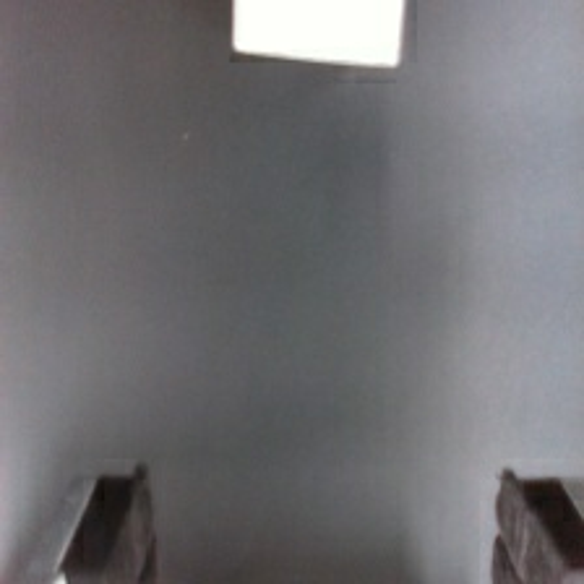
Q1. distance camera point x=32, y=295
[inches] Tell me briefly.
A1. In camera coordinates, point x=32, y=295 has a depth of 4.6 inches.

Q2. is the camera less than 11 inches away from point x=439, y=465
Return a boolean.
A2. true

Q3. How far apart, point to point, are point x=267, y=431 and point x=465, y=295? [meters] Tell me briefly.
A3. The distance of point x=267, y=431 from point x=465, y=295 is about 0.063 meters.

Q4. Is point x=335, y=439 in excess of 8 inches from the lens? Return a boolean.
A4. false

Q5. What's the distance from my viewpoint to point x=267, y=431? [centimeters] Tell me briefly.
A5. In this image, the depth of point x=267, y=431 is roughly 12.7 centimeters.

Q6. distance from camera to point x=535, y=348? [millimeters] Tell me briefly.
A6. Point x=535, y=348 is at a depth of 123 millimeters.

